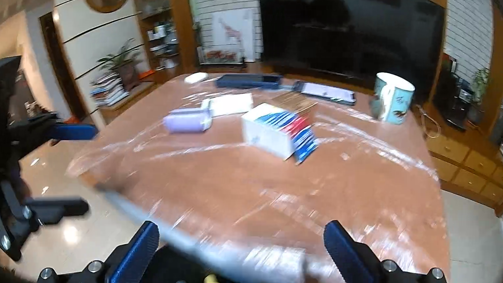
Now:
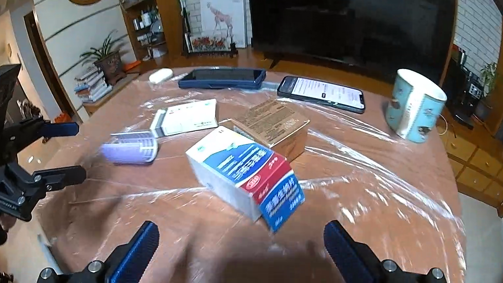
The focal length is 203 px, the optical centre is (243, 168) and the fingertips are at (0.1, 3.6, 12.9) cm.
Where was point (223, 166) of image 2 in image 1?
[268, 122]
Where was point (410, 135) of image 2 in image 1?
[389, 118]
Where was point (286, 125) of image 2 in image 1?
[303, 104]
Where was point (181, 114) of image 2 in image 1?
[223, 102]
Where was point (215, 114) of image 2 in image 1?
[251, 102]
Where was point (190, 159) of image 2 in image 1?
[244, 120]
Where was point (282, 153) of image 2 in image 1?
[303, 117]
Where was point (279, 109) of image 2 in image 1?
[296, 96]
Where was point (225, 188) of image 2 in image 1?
[268, 135]
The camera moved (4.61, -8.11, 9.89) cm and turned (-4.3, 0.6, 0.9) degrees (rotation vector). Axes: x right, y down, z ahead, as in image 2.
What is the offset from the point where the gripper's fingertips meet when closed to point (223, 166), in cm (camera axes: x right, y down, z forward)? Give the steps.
In image 1: (268, 122)
Lens distortion: small
Without the rotation = (268, 122) rotated by (4.3, -0.6, -0.9) degrees = (265, 105)
Parallax in y = 105 - 166 = -61 px
Pixels from centre = 105 - 168 = -63 px
Depth = (focal length × move down - pixels from centre × move ahead) / parallax = (203 × (-8.11) - (-63) × 9.89) / (-61) = (-1646.33 - (-623.07)) / (-61) = -1023.26 / (-61) = 16.8 cm
Right of the camera = (x - centre x) × depth / focal length = (223 - 243) × 16.8 / 203 = -1.7 cm
Down from the camera = (y - centre y) × depth / focal length = (166 - 168) × 16.8 / 203 = -0.2 cm
From the fingertips = (right, down, depth) - fingertips = (-1.7, -0.2, 16.8) - (0.1, 3.6, 12.9) = (-1.8, -3.8, 3.9) cm
Is that point where the fingertips would close? no
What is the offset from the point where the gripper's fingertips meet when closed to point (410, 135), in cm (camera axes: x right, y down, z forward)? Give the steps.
In image 1: (389, 118)
Lens distortion: too large to triangulate
Depth ≈ 21.2 cm
Right of the camera ≈ 23.9 cm
Down from the camera ≈ -4.6 cm
From the fingertips = (right, down, depth) - fingertips = (23.9, -4.6, 21.2) - (0.1, 3.6, 12.9) = (23.8, -8.2, 8.3) cm
Is that point where the fingertips would close? no
